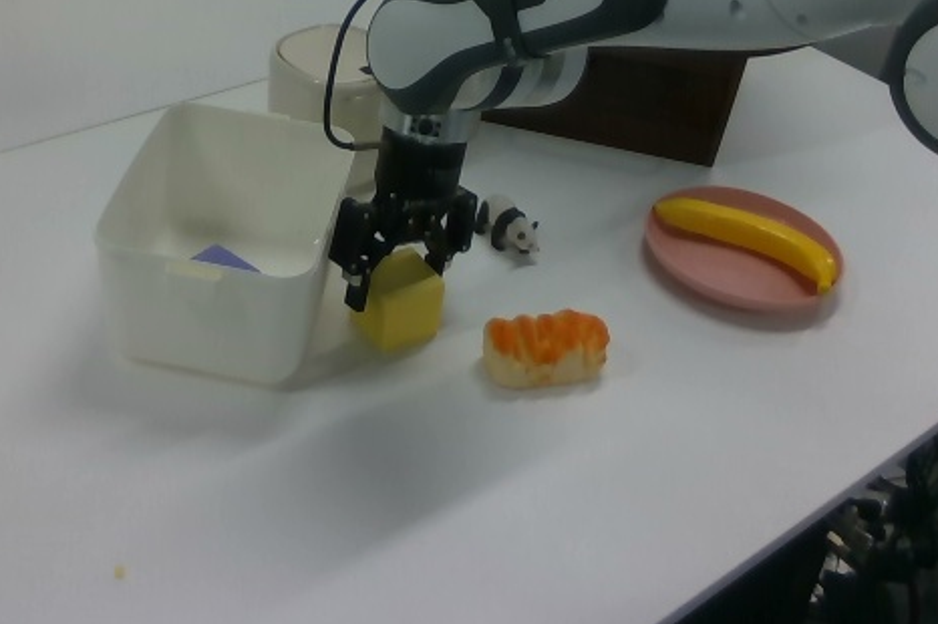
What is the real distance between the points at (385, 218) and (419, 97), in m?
0.200
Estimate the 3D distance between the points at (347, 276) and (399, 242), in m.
0.055
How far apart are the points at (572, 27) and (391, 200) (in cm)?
31.8
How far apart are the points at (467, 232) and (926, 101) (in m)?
0.557
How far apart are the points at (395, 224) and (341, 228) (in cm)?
4.9
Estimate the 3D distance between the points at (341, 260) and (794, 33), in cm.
45.2
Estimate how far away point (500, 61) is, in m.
0.820
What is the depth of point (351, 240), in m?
1.037
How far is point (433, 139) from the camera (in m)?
1.026
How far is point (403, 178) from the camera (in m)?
1.034
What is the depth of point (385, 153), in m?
1.045
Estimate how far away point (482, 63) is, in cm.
82.8
